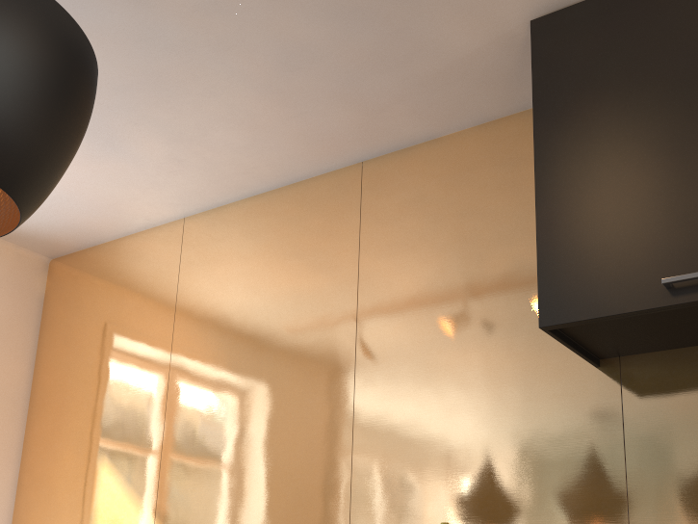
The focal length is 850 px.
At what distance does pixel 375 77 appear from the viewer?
3.18 m

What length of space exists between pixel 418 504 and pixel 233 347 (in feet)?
4.03

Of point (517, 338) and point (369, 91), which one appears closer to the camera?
point (517, 338)

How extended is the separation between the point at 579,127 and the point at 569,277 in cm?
48

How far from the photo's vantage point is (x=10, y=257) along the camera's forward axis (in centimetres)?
471

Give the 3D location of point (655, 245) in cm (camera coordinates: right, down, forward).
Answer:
(84, -5, 231)

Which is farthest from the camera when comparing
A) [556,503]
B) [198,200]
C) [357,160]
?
[198,200]

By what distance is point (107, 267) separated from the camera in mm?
4570

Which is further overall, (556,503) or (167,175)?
(167,175)

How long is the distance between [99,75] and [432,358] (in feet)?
5.25

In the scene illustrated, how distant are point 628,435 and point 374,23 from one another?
1576mm

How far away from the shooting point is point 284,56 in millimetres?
3100

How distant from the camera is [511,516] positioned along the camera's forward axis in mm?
2769

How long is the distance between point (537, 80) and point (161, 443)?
7.62 feet

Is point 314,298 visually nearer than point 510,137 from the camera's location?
No

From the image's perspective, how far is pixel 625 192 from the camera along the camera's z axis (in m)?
2.42

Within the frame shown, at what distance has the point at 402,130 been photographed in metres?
3.50

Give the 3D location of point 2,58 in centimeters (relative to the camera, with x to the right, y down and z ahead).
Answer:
(-39, -23, 103)

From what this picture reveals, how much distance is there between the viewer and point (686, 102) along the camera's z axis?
2.41m

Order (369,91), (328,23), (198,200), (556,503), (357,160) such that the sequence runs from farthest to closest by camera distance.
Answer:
(198,200), (357,160), (369,91), (328,23), (556,503)

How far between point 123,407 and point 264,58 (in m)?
1.91

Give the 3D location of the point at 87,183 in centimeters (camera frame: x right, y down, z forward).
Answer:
(-120, -35, 404)

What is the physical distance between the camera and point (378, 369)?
331 centimetres
